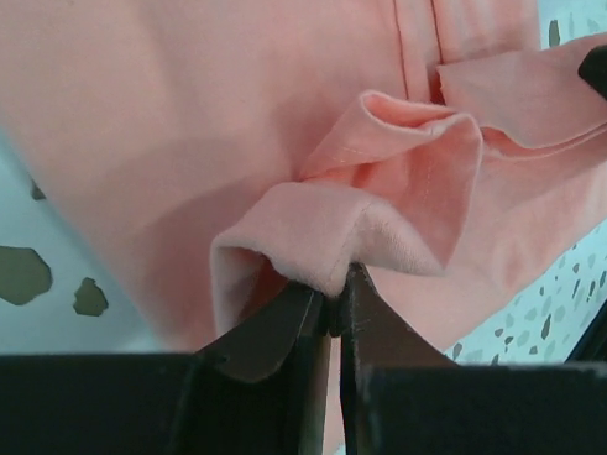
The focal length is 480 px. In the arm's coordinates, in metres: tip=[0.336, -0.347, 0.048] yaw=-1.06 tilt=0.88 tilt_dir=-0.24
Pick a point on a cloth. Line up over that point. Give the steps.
Cloth: at (294, 76)
Going straight down, the gripper lands at: (275, 230)
Gap right in the image ≈ 0.010 m
Gap up in the image ≈ 0.054 m
Image right, in the arm's axes = (cos(yaw), sin(yaw)) = (cos(-1.06), sin(-1.06)) = (0.489, -0.872)
Image up, in the arm's axes = (-sin(yaw), cos(yaw)) = (0.872, 0.489)
Move = gap right × image right + gap up × image up = 0.010 × (0.489, -0.872) + 0.054 × (0.872, 0.489) = (0.052, 0.018) m
Target = tip + move = (0.336, -0.347) + (0.052, 0.018) = (0.388, -0.329) m
Length of the move = √(0.052² + 0.018²) = 0.055 m
Lined up already (within 0.02 m)? 0.055 ≥ 0.02, so no
